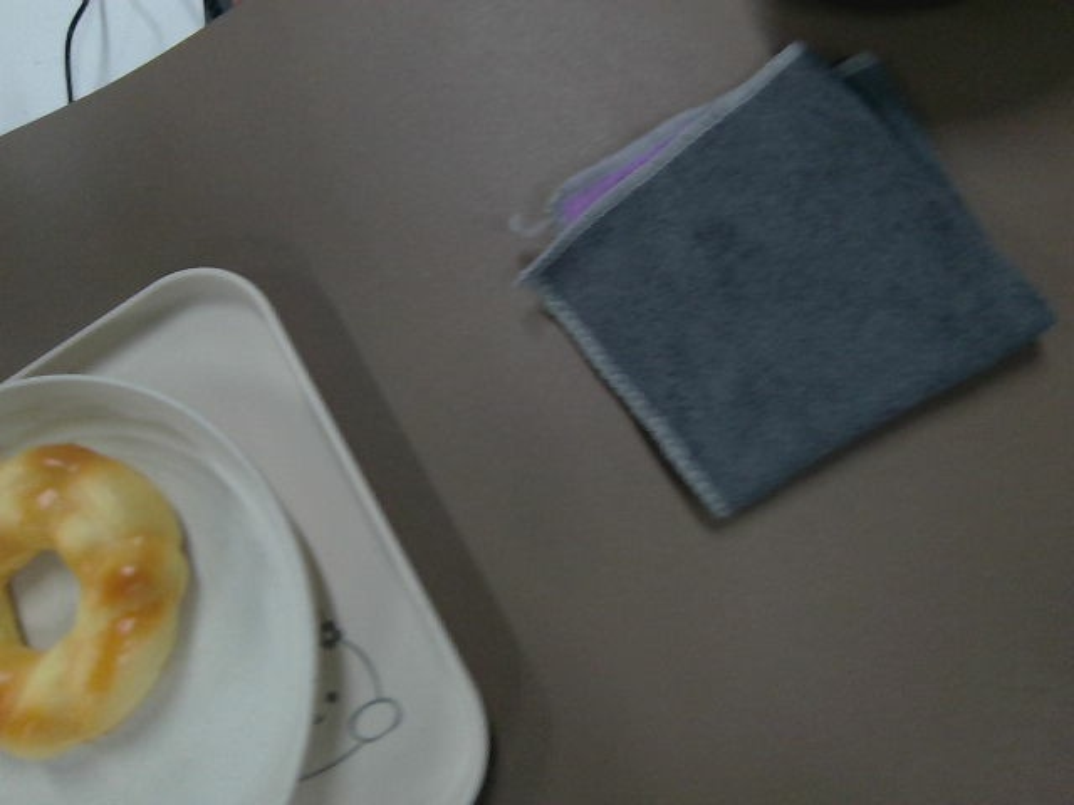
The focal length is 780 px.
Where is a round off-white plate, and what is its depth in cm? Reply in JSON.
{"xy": [218, 733], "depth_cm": 25.6}
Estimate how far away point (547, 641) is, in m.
0.26
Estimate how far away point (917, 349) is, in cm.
24.4
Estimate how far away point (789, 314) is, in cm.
25.0
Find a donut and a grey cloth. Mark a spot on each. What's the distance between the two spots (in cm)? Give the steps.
Donut: pixel (72, 502), depth ≈ 25.8 cm
Grey cloth: pixel (789, 280), depth ≈ 25.2 cm
Difference in the image plane ≈ 24.7 cm
Depth difference = 25.8 − 25.2 = 0.6 cm
Straight-line distance = √(difference in the image plane² + depth difference²) = √(24.7² + 0.6²) = 24.7 cm
